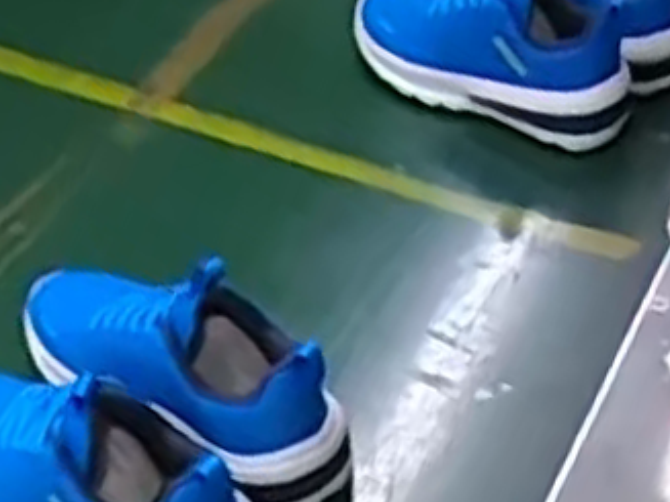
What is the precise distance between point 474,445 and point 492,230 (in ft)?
0.612

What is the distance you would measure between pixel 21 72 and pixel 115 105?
70 mm

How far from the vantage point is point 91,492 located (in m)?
0.634

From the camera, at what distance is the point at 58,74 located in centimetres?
96.2

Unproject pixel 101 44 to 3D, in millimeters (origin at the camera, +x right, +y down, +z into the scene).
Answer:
(-229, -203, 1447)

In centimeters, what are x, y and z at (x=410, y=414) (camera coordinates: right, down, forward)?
(4.1, 8.8, 75.6)

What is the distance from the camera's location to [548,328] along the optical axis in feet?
2.608

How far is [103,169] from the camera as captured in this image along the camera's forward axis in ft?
3.217

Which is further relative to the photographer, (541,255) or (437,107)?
(437,107)

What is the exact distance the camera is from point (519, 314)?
808mm

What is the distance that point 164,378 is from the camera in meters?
0.695

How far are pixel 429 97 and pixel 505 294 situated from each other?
6.97 inches

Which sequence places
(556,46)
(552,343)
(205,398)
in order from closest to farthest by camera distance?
(205,398)
(552,343)
(556,46)

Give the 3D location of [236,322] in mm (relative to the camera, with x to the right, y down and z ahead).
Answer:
(-49, 36, 712)

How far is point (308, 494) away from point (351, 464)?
0.054 metres

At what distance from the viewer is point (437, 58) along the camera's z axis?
93.1cm

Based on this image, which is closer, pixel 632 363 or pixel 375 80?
pixel 632 363

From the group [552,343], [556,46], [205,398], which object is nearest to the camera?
[205,398]

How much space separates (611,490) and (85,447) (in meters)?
0.247

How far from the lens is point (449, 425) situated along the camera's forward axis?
753 mm

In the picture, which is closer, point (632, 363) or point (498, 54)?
point (632, 363)

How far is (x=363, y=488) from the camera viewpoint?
0.733 m

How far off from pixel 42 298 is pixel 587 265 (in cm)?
31.2
